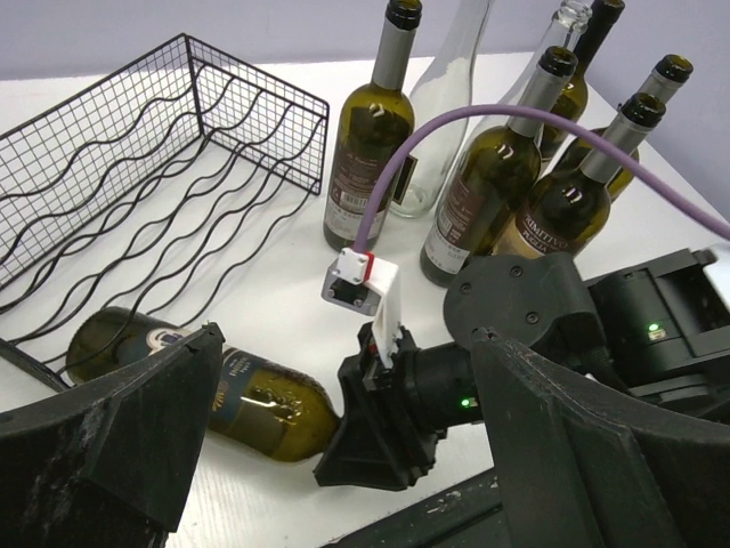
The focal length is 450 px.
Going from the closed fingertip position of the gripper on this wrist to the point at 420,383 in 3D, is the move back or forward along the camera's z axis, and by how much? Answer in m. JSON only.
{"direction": "forward", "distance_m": 0.148}

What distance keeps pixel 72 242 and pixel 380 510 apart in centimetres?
44.4

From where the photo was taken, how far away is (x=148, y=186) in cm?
57.3

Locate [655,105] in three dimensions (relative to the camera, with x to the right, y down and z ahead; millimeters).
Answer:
(217, -131, 333)

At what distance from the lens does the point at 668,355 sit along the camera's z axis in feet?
0.77

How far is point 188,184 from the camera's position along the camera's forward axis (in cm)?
58.6

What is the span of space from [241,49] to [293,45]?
0.294 feet

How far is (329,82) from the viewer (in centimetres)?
76.8

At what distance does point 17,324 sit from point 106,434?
47.0cm

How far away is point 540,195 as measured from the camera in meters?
0.42

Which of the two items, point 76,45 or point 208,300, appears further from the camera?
point 76,45

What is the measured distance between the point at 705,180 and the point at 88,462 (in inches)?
39.47

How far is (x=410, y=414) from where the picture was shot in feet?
0.97

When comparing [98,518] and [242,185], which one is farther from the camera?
[242,185]

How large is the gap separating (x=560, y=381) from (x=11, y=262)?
57.9 cm

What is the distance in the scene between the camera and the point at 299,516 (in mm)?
397

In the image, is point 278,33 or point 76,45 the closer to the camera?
point 76,45

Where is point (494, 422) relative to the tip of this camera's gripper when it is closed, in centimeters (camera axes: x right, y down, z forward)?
(4.2, 2.2, -2.4)

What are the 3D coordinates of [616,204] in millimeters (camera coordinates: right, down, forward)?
(407, -122, 725)

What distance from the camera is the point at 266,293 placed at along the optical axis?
20.34 inches

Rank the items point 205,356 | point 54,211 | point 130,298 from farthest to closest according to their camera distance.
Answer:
point 54,211, point 130,298, point 205,356

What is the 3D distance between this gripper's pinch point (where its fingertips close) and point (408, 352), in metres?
0.18

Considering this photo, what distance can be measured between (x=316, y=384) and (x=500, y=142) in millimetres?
272

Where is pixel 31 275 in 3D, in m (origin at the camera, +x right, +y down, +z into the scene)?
(-0.363, -0.004, 0.476)

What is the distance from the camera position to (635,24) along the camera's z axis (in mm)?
853

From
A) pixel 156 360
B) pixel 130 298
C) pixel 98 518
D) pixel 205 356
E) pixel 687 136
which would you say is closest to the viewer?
pixel 98 518

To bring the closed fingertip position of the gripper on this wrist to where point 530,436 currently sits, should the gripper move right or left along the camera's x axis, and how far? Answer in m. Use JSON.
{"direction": "right", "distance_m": 0.042}
